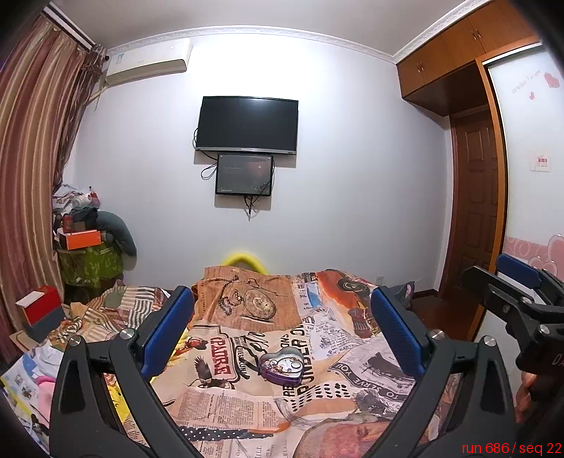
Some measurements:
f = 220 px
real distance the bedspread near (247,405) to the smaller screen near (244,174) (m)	1.39
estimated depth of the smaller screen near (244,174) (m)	1.48
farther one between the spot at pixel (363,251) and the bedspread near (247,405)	spot at pixel (363,251)
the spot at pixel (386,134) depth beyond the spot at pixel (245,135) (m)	0.23
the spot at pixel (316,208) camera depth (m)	1.66
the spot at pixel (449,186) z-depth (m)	1.80
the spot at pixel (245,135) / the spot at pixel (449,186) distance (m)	2.11
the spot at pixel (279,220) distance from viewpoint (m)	1.63
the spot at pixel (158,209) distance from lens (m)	1.48
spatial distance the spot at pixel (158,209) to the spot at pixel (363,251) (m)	1.73
